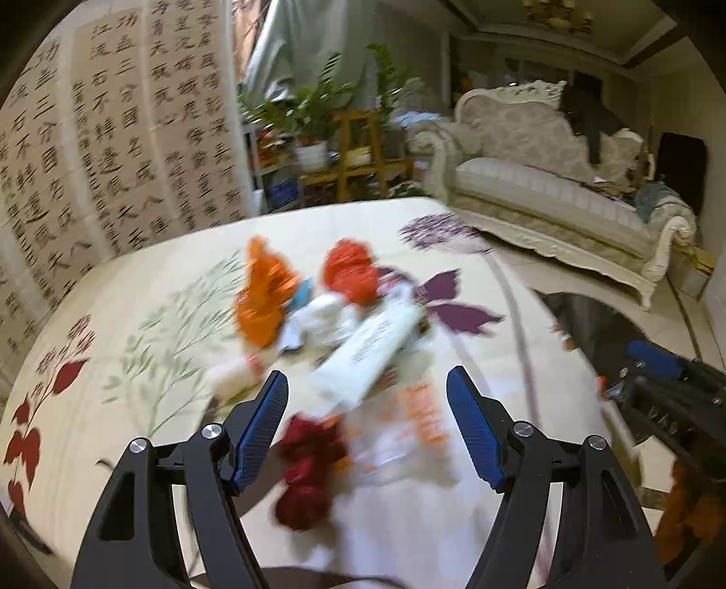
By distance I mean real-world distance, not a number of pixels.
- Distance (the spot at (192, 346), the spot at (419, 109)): 3.654 m
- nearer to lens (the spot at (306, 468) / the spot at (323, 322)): the spot at (306, 468)
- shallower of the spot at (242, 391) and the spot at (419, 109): the spot at (242, 391)
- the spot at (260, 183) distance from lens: 1.206 m
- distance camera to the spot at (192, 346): 0.224 m
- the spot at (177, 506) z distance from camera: 0.114 m
